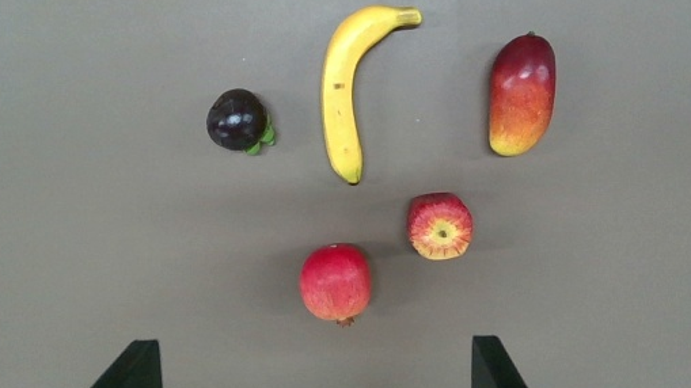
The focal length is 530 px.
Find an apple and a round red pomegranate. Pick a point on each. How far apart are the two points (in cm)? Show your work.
Apple: at (440, 219), depth ~ 52.2 cm
Round red pomegranate: at (335, 273), depth ~ 53.6 cm
Gap in the image plane ~ 11.9 cm
Depth gap = 53.6 - 52.2 = 1.4 cm
Total distance = sqrt(gap in the image plane**2 + depth gap**2) = sqrt(11.9**2 + 1.4**2) = 12.0 cm
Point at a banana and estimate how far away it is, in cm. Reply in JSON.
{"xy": [371, 23], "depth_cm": 51.6}
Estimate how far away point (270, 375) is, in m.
0.620
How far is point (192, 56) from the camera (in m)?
0.558
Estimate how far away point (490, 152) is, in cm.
56.8
